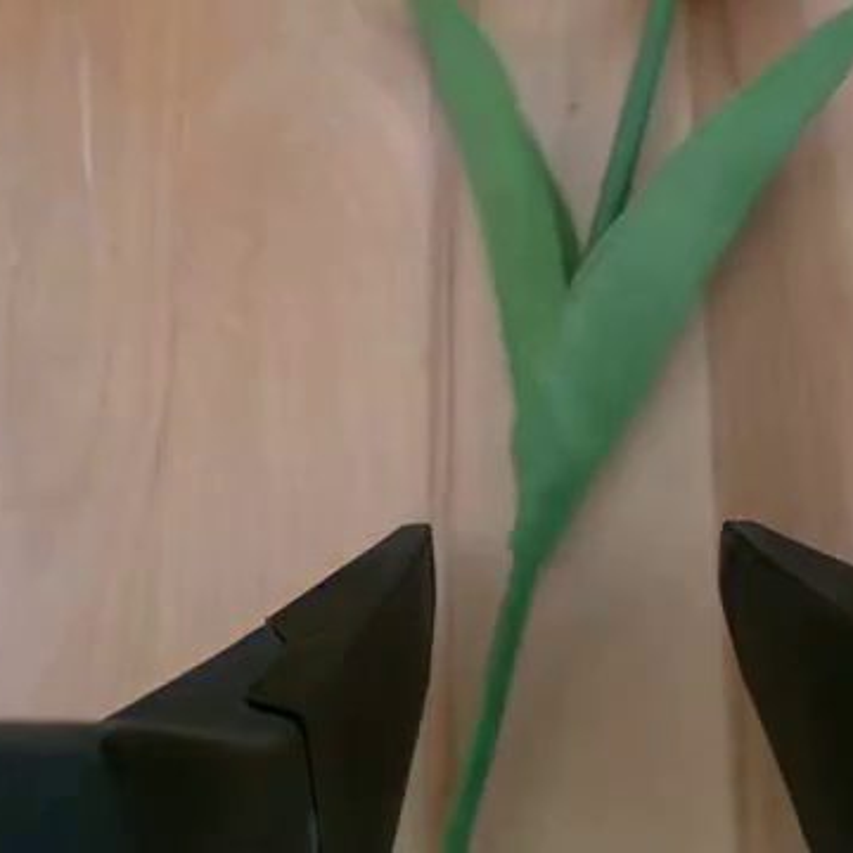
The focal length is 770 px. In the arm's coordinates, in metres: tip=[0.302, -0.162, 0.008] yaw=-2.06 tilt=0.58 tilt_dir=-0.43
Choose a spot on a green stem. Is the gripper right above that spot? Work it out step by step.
Green stem: at (629, 162)
Going straight down, the gripper lands at: (569, 572)
Error right in the picture: about 0.011 m
Error up in the picture: about 0.071 m
Picture right, in the arm's axes = (cos(yaw), sin(yaw)) = (cos(-2.06), sin(-2.06)) = (-0.470, -0.883)
Picture up, in the arm's axes = (-sin(yaw), cos(yaw)) = (0.883, -0.470)
Move = error right * picture right + error up * picture up = 0.011 * (-0.470, -0.883) + 0.071 * (0.883, -0.470) = (0.058, -0.043) m
Target = tip + move = (0.302, -0.162) + (0.058, -0.043) = (0.360, -0.205) m
Distance to move = sqrt(0.058^2 + (-0.043)^2) = 0.072 m
Lined up (within 0.02 m)? 0.072 >= 0.02, so no
